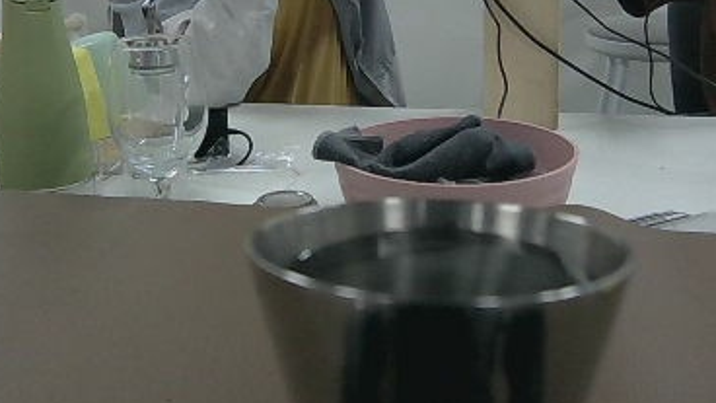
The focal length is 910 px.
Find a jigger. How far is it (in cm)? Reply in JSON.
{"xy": [473, 374], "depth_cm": 21.6}
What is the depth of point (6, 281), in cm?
48.2
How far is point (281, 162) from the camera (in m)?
0.980
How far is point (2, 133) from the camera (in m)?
0.678
